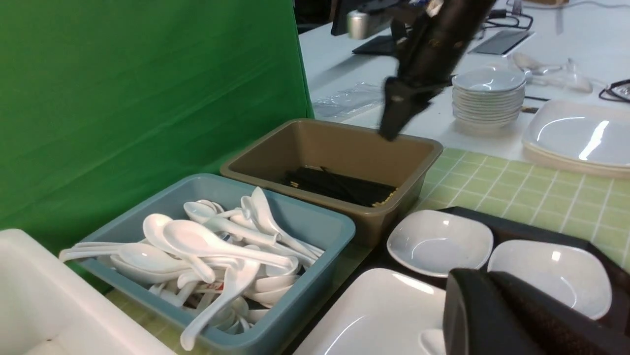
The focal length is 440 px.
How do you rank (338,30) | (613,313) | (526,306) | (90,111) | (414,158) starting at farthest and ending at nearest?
1. (338,30)
2. (414,158)
3. (90,111)
4. (613,313)
5. (526,306)

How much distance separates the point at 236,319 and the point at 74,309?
0.162 m

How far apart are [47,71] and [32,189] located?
0.145 metres

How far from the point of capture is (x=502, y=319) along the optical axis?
8.9cm

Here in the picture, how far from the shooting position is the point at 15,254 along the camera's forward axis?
49.2 cm

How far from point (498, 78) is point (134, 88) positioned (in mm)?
699

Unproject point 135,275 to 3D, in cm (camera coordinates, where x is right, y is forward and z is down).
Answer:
(-22.2, 54.8, 11.4)

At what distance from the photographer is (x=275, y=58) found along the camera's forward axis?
0.811 meters

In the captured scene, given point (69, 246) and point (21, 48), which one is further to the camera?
point (69, 246)

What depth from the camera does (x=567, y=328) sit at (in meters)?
0.085

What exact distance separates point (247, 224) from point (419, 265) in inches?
9.18

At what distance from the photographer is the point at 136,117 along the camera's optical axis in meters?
0.634

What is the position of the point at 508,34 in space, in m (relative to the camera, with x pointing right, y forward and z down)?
(0.629, 1.467, -0.486)

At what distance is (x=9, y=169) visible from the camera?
52.8 centimetres

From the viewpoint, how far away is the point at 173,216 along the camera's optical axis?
0.679 m

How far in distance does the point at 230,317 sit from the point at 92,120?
0.320 metres

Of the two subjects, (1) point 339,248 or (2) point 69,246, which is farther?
(2) point 69,246

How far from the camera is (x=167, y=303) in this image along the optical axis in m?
0.467

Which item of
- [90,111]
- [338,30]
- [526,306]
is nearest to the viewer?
[526,306]

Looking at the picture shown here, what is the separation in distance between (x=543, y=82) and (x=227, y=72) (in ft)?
2.582

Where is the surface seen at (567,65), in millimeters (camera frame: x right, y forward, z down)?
(630, 1125, -295)

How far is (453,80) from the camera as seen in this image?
3.085 feet

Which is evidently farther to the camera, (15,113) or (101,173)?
(101,173)
